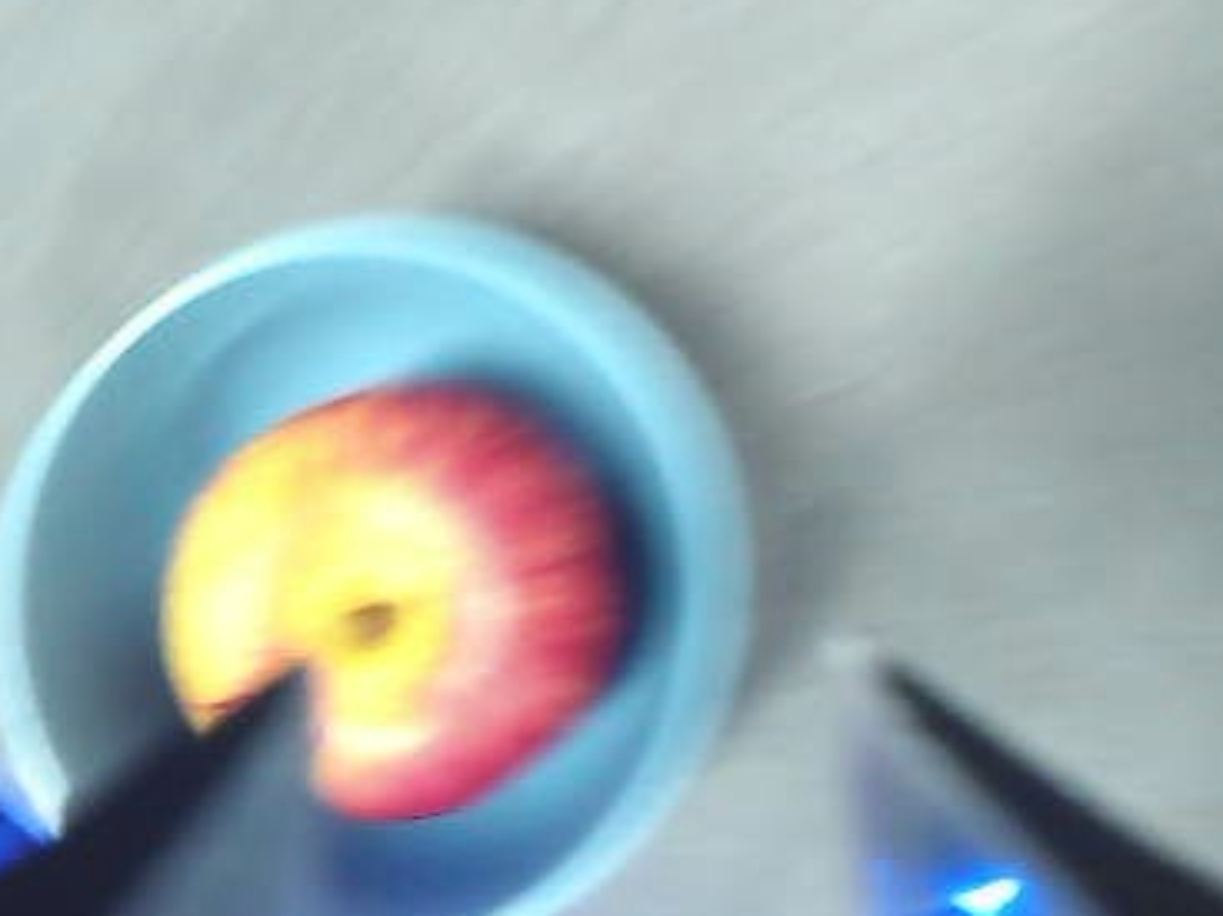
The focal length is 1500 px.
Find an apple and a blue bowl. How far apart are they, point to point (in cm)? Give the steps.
Apple: pixel (408, 541), depth ≈ 23.8 cm
Blue bowl: pixel (354, 304), depth ≈ 27.7 cm
Gap across the image ≈ 4.3 cm
Depth gap = 27.7 - 23.8 = 3.9 cm
Distance = sqrt(gap across the image^2 + depth gap^2) = sqrt(4.3^2 + 3.9^2) = 5.8 cm
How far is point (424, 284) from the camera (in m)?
0.270
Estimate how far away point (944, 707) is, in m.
0.099
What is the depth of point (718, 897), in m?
0.098
